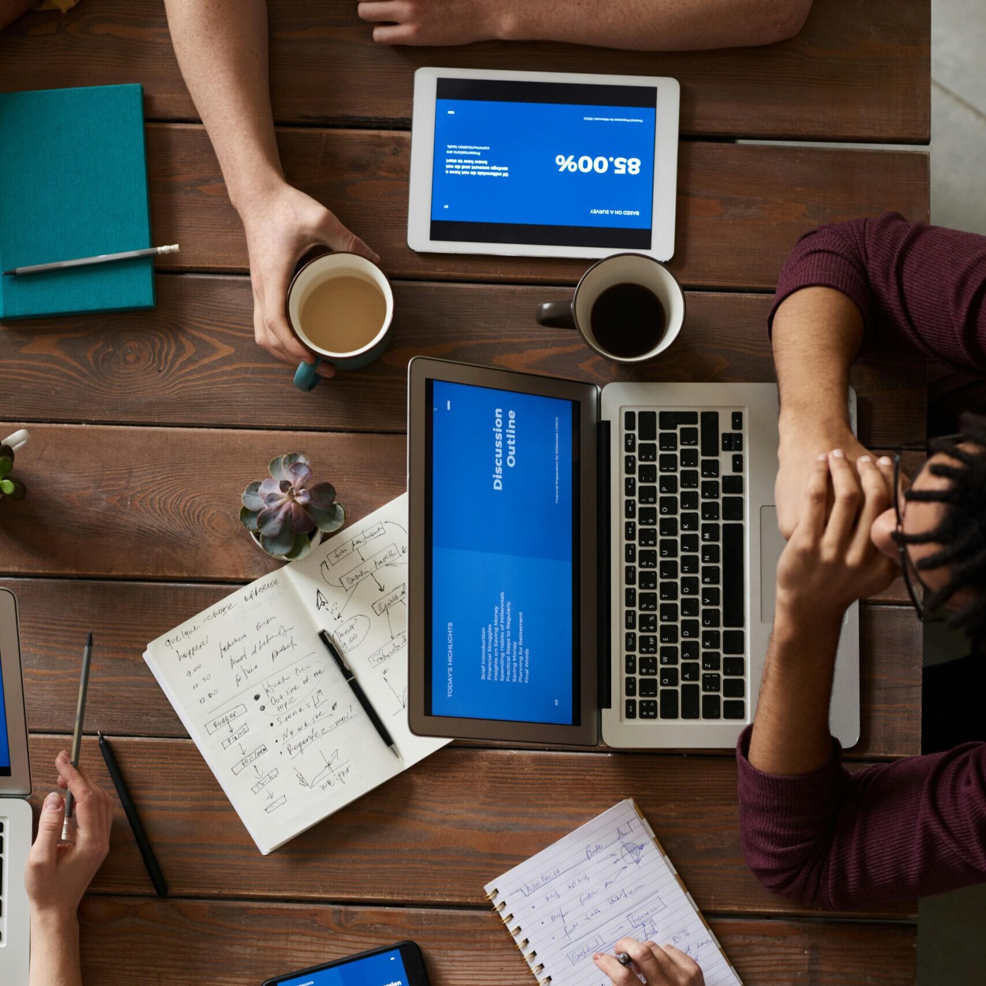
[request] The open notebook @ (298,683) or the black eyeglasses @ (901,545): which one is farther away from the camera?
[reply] open notebook
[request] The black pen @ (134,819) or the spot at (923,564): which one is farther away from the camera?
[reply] black pen @ (134,819)
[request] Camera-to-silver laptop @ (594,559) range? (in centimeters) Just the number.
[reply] 117.3
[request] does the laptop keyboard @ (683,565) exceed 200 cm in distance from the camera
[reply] No
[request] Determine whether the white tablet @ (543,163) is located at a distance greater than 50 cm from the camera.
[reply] Yes
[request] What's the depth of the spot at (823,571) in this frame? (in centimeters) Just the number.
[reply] 107.3
